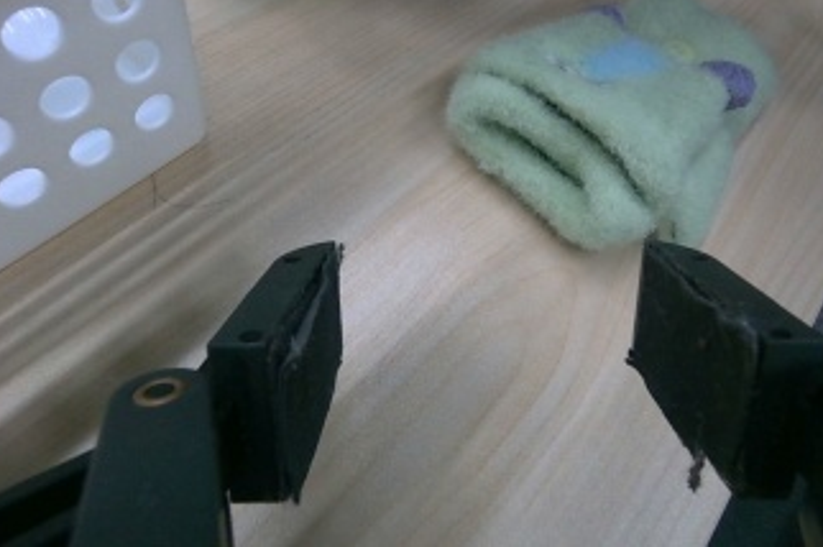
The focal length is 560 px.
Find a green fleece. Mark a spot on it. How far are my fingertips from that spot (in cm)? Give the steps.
Where the fingertips would meet: at (494, 277), depth: about 11.4 cm
Green fleece: at (604, 106), depth: about 14.5 cm
Ahead = object depth - fingertip depth = 14.5 - 11.4 = 3.1 cm
Right of the fingertips: about 3.1 cm
Down from the fingertips: about -4.3 cm
Total distance = sqrt(ahead^2 + right^2 + down^2) = sqrt(3.1^2 + 3.1^2 + (-4.3)^2) = 6.1 cm
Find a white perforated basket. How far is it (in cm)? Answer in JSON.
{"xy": [54, 106], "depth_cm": 10.2}
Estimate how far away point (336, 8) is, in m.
0.18
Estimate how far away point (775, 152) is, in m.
0.20
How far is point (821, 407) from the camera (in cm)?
6.6
